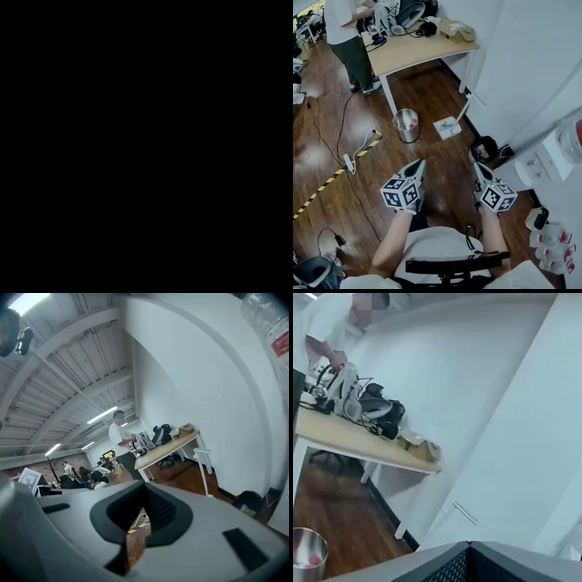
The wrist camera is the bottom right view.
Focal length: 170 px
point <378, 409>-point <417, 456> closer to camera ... point <417, 456>
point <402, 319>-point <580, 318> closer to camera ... point <580, 318>
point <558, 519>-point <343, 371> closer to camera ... point <558, 519>
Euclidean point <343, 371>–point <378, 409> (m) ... 0.54
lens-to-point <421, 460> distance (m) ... 1.34
